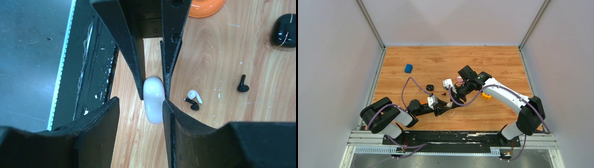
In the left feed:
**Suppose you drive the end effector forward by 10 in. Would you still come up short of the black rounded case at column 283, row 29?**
No.

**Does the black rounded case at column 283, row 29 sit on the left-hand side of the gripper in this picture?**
No.

